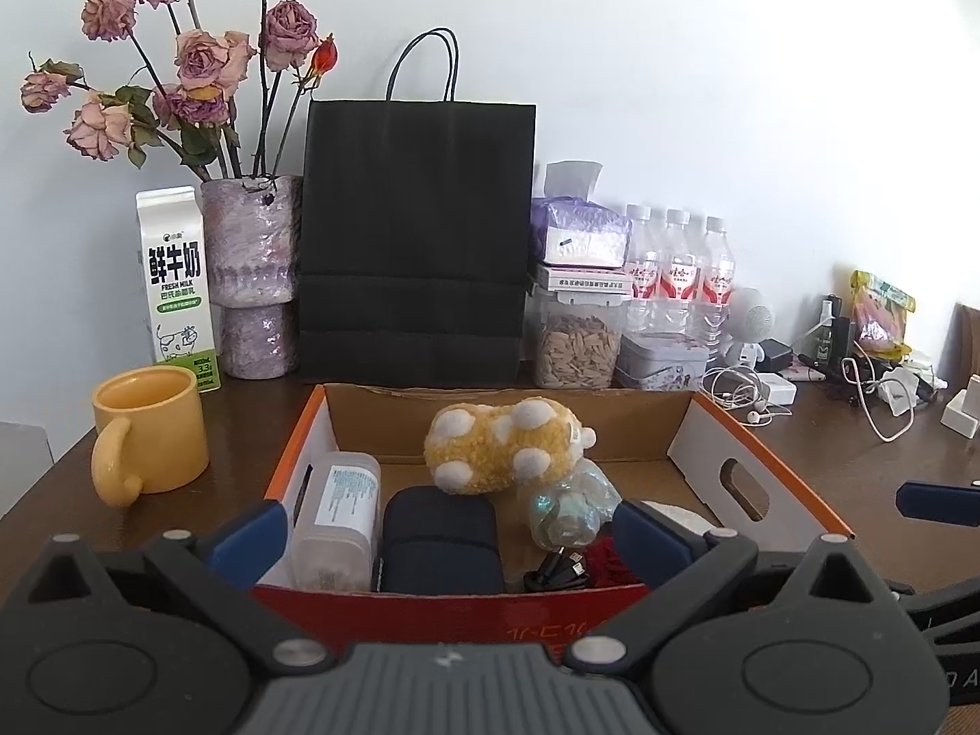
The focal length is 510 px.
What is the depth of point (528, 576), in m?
0.283
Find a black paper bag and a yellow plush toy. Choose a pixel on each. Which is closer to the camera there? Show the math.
Black paper bag: pixel (417, 194), depth ≈ 52.8 cm
Yellow plush toy: pixel (478, 450), depth ≈ 31.3 cm
Depths: 31.3 < 52.8
Answer: yellow plush toy
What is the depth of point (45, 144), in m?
0.548
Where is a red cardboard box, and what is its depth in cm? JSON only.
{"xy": [664, 447], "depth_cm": 44.0}
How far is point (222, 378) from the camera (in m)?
0.585
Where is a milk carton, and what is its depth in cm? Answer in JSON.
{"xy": [170, 218], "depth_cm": 46.8}
